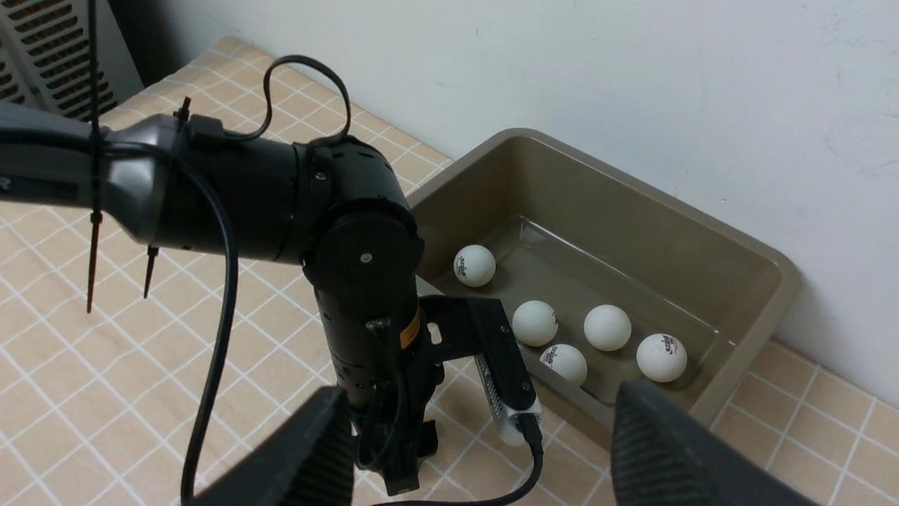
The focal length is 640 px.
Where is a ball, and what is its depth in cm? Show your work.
Location: (660, 350)
Opposite edges: (645, 374), (679, 340)
Size in pixels = sqrt((679 - 645)^2 + (374 - 340)^2) = 48 px
Physical size: about 3.9 cm
Distance = focal length * physical size / size in pixels = 640 * 3.9 / 48 = 52.0 cm
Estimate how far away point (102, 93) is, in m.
0.970
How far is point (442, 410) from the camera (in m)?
0.527
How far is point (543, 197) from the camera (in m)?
0.646
